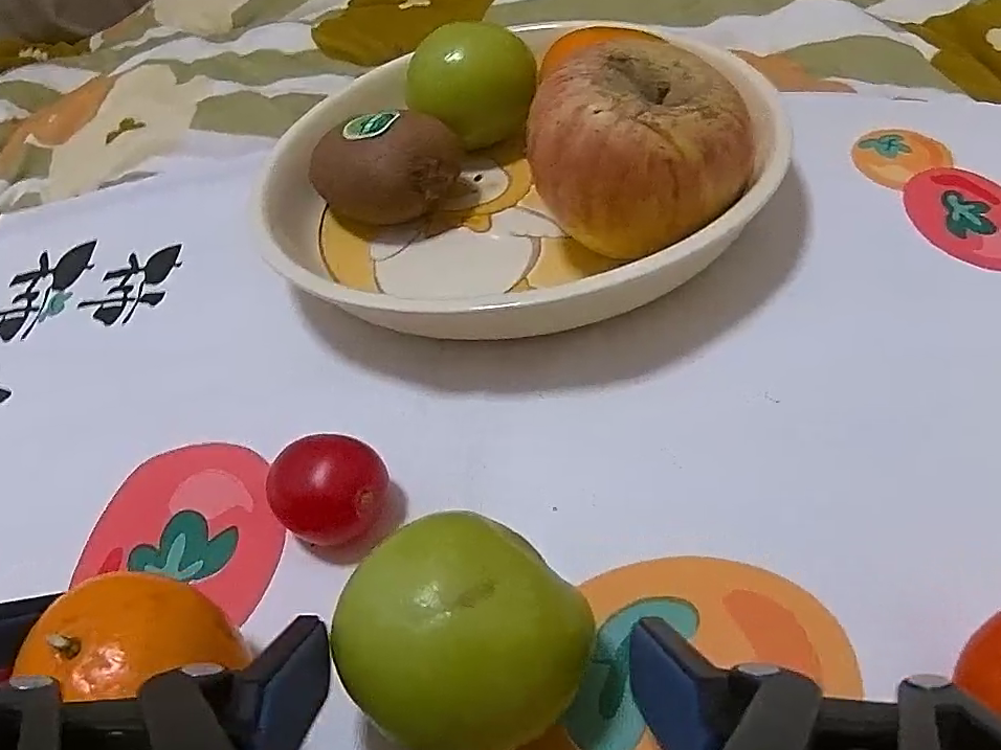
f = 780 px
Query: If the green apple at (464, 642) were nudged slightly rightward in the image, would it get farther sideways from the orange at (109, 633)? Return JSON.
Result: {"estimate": "yes"}
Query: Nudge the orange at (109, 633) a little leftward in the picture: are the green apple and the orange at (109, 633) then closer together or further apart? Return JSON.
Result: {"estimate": "further apart"}
